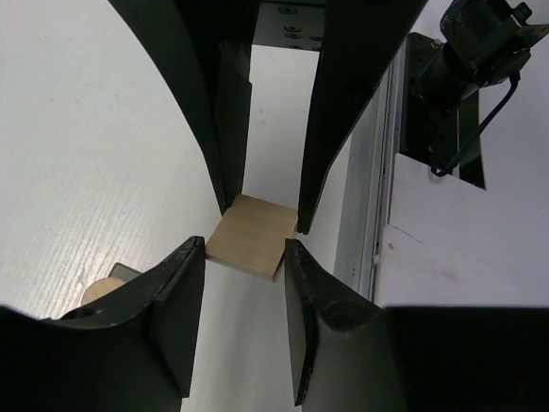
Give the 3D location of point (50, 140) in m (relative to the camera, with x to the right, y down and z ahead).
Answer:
(-0.200, -0.059, 0.320)

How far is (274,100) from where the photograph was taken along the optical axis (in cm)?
40.7

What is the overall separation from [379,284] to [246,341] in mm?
137

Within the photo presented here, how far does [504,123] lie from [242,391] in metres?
0.468

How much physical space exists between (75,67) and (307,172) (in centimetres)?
32.6

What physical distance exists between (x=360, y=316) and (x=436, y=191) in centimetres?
38.2

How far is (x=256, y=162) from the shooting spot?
0.371m

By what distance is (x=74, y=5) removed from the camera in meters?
0.381

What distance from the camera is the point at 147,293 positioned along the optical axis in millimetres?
87

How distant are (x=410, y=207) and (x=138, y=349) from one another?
0.374 m

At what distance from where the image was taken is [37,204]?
0.297 metres

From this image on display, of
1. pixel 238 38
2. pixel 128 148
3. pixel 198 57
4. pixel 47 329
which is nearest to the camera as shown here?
pixel 47 329

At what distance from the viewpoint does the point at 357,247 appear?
367mm

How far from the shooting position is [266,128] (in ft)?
1.278

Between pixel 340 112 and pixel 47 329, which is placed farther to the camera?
pixel 340 112

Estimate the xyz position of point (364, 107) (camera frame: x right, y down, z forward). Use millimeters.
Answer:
(27, -29, 111)

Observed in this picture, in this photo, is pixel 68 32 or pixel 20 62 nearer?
pixel 20 62

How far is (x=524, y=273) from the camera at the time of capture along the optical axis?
41.2cm

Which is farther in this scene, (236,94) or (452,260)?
(452,260)

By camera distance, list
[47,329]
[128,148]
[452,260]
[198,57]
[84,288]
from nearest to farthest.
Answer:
[47,329]
[198,57]
[84,288]
[128,148]
[452,260]

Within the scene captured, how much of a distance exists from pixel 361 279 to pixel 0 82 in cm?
38.3

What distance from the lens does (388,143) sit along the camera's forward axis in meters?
0.429

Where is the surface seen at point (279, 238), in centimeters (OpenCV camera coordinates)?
(0.2, 1.3, 15.1)
